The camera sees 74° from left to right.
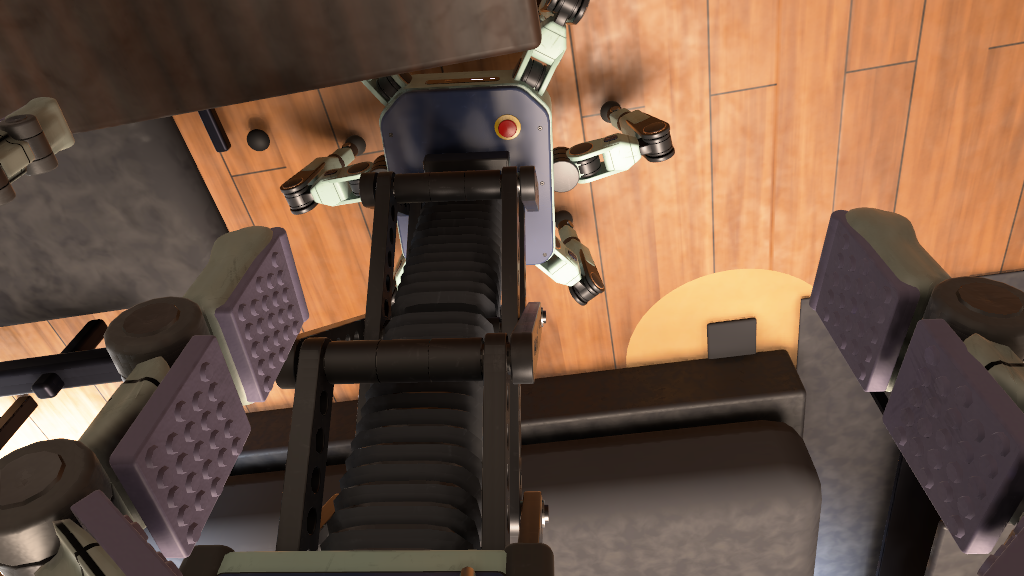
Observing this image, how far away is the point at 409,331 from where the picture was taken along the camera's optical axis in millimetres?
849

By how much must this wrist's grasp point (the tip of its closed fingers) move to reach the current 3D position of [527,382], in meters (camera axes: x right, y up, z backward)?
(0.007, -0.098, -0.529)

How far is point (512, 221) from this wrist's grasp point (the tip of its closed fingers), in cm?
81.4

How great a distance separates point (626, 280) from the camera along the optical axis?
175.1cm

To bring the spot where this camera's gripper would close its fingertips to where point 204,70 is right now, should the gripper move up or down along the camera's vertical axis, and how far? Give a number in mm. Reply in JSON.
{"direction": "up", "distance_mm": 222}

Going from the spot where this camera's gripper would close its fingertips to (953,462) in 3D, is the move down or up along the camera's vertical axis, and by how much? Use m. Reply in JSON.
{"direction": "down", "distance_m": 0.030}

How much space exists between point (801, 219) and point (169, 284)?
137.2 cm

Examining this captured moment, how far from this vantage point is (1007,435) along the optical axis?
8.4 cm

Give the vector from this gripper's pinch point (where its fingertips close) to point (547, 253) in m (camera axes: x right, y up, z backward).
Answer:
(0.063, 0.064, -1.226)

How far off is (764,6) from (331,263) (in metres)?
1.163

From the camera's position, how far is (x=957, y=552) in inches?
60.69

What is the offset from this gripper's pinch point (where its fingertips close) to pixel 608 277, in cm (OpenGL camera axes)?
(24.0, 2.2, -160.8)

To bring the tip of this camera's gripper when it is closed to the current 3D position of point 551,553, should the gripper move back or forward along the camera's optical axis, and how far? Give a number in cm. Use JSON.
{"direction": "forward", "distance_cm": 37.3}

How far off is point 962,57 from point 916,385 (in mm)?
1642

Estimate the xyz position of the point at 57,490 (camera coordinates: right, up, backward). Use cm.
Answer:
(-5.5, -2.5, -8.2)

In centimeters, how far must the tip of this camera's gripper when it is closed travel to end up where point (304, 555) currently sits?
46.6

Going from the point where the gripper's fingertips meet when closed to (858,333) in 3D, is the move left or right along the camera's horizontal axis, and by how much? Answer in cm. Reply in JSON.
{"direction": "right", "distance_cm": 5.3}

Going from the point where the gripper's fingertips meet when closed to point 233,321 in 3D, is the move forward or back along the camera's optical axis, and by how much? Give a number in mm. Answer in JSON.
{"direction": "back", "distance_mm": 25}

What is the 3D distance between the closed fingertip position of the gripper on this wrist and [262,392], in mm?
62

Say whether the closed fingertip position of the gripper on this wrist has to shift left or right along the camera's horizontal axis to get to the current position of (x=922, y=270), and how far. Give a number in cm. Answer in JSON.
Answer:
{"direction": "right", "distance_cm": 5.9}
